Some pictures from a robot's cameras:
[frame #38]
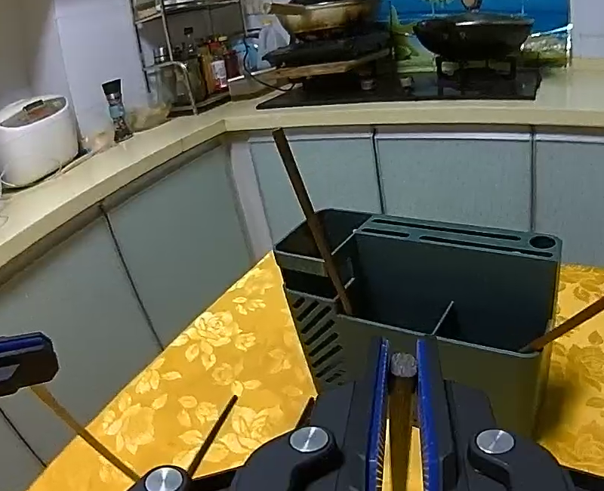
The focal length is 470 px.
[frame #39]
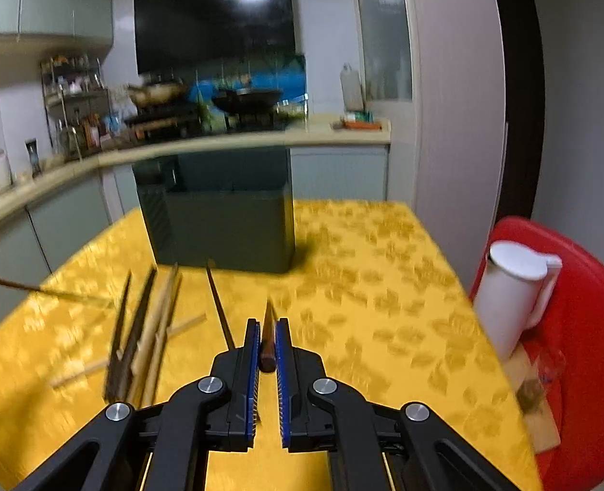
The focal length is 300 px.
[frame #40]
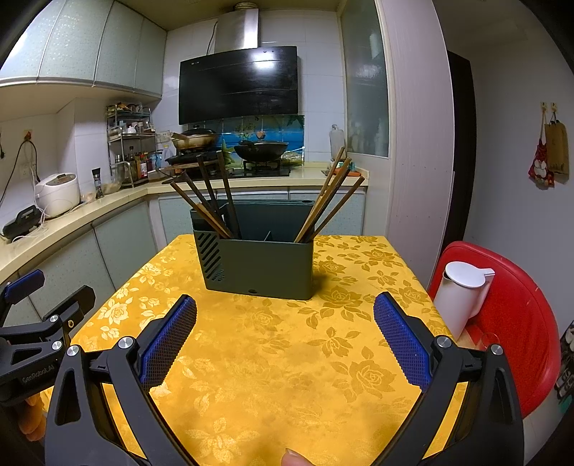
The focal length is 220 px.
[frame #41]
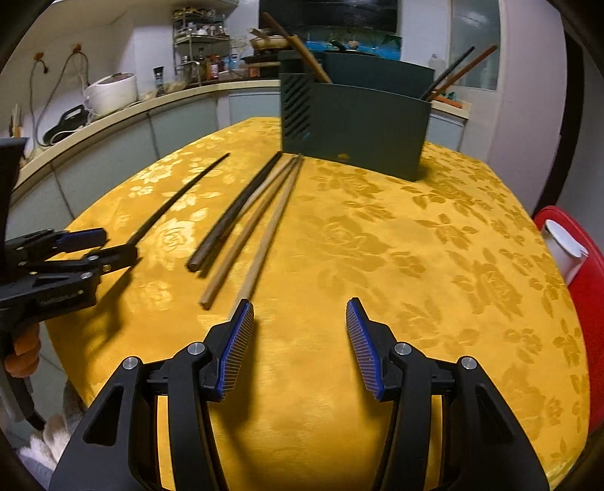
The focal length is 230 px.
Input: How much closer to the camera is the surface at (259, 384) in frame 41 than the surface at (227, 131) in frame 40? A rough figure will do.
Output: 134 cm
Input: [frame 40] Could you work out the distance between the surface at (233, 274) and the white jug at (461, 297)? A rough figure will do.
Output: 56 cm
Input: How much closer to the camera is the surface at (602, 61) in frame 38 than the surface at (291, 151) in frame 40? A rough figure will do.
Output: 38 cm
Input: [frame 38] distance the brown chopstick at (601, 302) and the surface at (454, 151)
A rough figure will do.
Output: 82 cm
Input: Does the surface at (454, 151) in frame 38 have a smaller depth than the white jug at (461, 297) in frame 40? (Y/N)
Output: N
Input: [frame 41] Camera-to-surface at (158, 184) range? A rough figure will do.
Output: 27 cm
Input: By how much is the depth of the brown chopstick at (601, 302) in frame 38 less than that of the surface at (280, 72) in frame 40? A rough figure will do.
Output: 95 cm
